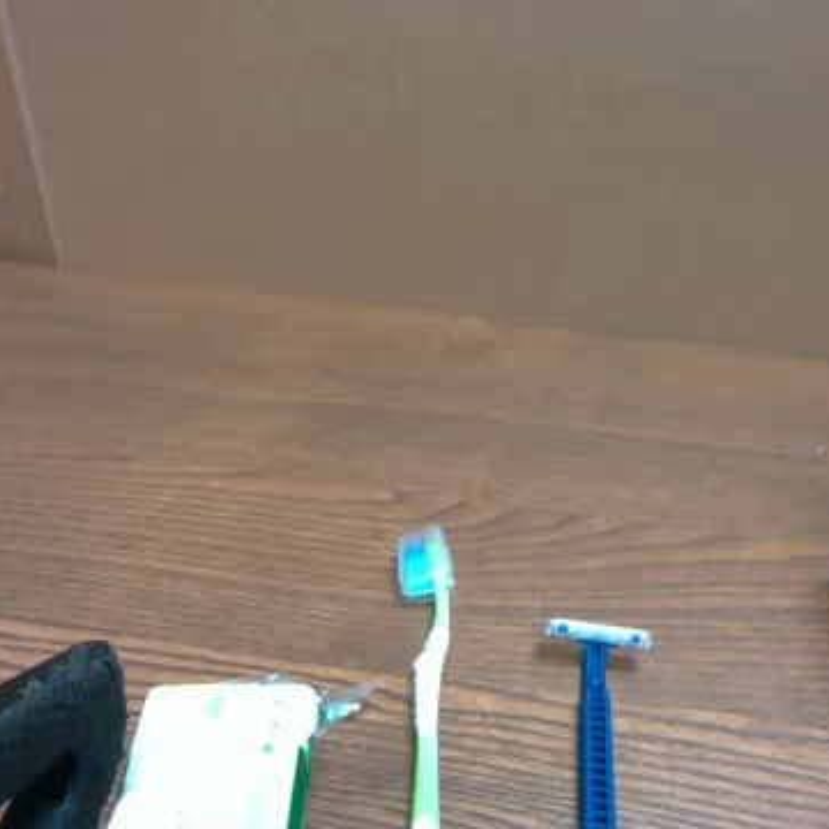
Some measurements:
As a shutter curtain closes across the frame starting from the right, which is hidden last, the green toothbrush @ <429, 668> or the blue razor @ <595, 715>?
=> The green toothbrush.
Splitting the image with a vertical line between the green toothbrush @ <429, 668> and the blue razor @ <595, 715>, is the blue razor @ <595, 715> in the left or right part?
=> Right.
